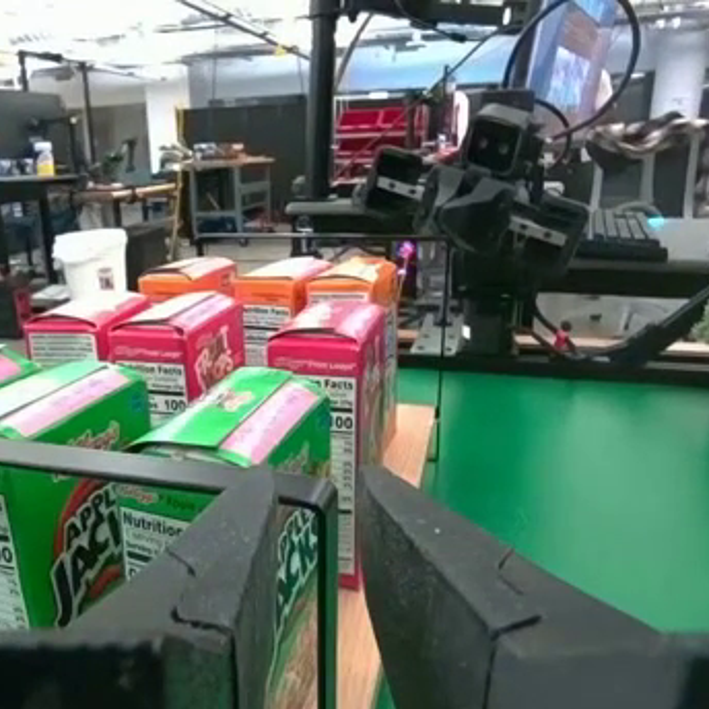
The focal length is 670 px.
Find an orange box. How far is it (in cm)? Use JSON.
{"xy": [198, 275], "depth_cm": 44.1}
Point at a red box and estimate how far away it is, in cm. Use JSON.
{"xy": [176, 343], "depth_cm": 30.6}
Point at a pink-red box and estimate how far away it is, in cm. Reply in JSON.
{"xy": [66, 330], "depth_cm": 32.8}
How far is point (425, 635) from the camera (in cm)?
7.2
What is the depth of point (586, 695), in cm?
4.3
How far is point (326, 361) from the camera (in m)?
0.29
